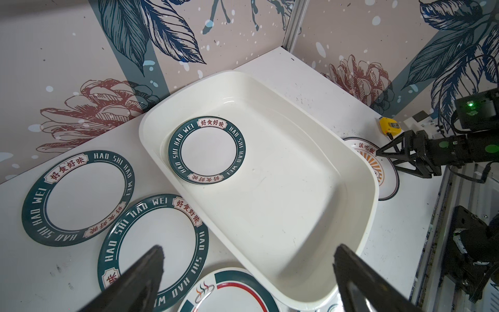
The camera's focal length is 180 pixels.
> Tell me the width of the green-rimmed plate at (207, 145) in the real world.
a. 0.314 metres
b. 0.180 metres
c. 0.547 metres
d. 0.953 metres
b. 0.180 metres
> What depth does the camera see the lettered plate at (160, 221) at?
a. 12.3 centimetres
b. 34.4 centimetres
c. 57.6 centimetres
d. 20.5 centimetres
b. 34.4 centimetres
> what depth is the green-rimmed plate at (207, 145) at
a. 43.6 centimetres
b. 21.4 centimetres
a. 43.6 centimetres
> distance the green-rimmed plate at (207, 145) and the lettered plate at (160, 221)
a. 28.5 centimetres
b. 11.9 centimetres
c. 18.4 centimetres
c. 18.4 centimetres
